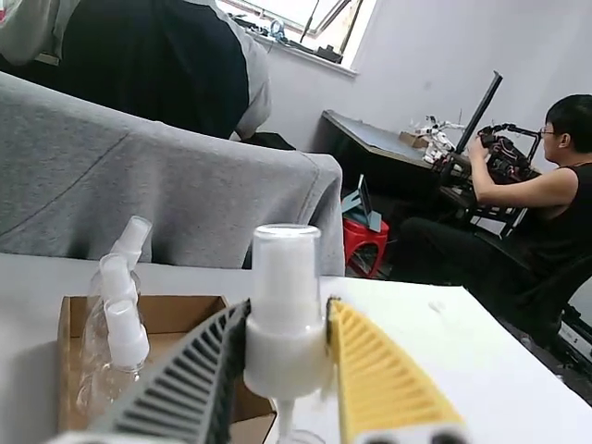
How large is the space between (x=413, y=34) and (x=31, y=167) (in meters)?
2.507

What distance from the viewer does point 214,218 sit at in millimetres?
534

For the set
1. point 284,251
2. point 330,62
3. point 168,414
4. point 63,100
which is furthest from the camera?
point 330,62

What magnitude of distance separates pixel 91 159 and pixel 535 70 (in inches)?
123.54

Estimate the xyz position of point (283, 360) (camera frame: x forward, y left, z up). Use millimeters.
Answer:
(113, 2, -38)

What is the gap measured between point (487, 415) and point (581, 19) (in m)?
3.086

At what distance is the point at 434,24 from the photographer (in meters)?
2.486

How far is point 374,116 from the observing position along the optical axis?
267.6 centimetres

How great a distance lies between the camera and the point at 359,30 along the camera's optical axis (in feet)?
7.823

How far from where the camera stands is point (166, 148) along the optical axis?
0.457 metres

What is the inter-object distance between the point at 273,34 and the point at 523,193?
1.491 meters

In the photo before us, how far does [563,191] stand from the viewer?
1.391 meters

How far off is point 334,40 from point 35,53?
1900 millimetres

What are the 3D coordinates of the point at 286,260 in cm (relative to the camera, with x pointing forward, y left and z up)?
(11.3, 0.1, -1.1)

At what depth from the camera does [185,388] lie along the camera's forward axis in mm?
87

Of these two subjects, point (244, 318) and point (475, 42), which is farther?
point (475, 42)

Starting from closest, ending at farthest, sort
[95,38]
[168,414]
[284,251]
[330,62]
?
1. [168,414]
2. [284,251]
3. [95,38]
4. [330,62]

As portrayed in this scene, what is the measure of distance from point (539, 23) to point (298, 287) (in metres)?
3.249

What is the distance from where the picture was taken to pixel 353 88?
2539 mm

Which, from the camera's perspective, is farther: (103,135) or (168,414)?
(103,135)

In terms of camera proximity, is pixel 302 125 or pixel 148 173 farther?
pixel 302 125

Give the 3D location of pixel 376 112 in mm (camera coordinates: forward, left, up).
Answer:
(2666, -548, 692)

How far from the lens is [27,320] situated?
1.286ft
